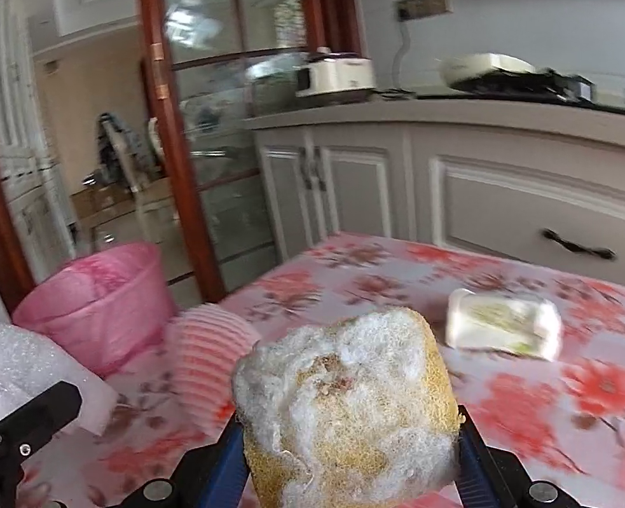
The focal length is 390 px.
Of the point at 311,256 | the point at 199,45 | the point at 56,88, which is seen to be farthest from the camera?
the point at 56,88

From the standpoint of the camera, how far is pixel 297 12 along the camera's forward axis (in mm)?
1502

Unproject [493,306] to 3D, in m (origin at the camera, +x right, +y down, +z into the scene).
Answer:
(0.154, 0.042, 0.308)

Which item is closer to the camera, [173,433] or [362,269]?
[173,433]

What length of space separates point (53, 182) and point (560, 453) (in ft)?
12.512

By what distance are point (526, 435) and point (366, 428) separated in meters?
0.197

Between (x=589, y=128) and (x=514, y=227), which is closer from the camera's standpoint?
(x=589, y=128)

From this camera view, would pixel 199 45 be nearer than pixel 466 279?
No

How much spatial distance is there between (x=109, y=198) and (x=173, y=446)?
570.8 centimetres

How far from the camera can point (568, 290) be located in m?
0.379

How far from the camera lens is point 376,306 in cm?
41.6

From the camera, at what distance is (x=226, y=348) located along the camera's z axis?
0.886 feet

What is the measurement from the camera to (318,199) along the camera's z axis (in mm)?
1145

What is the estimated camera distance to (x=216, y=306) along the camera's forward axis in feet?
1.078

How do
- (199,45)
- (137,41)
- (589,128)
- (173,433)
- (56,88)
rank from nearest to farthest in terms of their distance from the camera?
1. (173,433)
2. (589,128)
3. (199,45)
4. (56,88)
5. (137,41)

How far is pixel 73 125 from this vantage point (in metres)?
4.644

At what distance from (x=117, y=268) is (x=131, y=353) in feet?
0.688

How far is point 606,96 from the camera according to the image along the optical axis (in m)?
0.782

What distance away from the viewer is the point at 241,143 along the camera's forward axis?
5.095 feet

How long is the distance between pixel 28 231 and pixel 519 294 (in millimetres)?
2004

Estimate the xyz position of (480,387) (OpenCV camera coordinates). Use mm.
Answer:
(132, 103, 275)

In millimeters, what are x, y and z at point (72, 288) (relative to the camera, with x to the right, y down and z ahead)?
(-389, 39, 549)

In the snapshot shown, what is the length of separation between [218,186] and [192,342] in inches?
52.84
